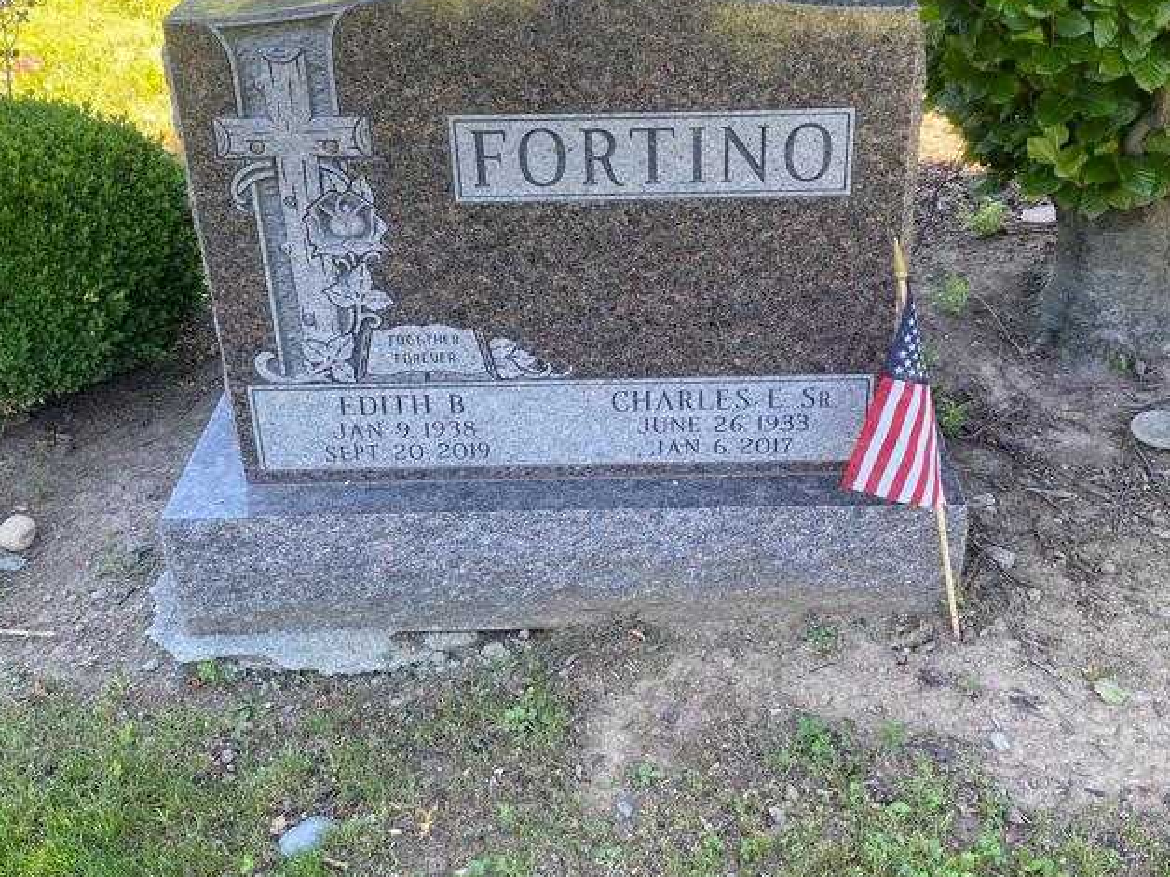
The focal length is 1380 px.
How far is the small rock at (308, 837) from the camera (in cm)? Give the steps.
Edge pixels: (279, 852), (331, 820)
Physical size ≈ 12.6 cm
Apparent size = sqrt((331 - 279)^2 + (852 - 820)^2) = 61 px
Distance from the camera = focal length * physical size / apparent size = 1380 * 12.6 / 61 = 285.0 cm
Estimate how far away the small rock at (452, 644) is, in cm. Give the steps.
Edge pixels: (422, 641), (482, 641)
Physical size ≈ 14.7 cm
Apparent size = 482 - 422 = 60 px
Distance from the camera = focal length * physical size / apparent size = 1380 * 14.7 / 60 = 338.1 cm
